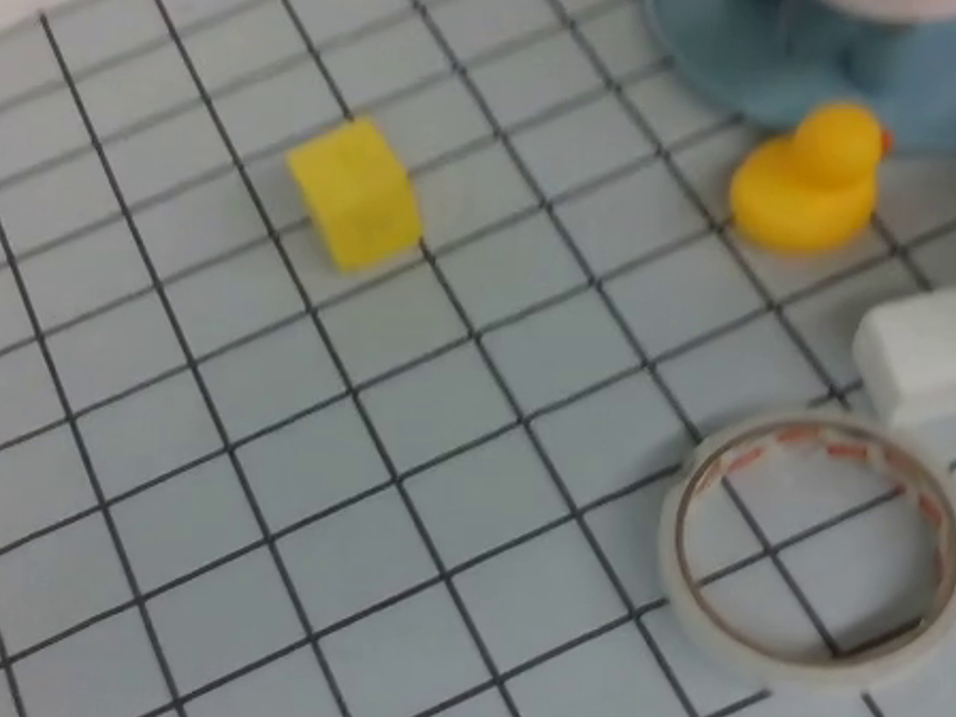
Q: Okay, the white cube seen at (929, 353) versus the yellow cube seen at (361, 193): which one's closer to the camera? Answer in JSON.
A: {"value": "white cube"}
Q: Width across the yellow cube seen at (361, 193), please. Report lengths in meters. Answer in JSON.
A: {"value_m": 0.04}
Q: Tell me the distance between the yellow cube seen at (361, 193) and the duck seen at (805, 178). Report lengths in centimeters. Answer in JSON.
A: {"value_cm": 15}
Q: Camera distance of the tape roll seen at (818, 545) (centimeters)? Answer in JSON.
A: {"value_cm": 41}
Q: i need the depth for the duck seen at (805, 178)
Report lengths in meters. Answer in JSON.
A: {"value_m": 0.44}
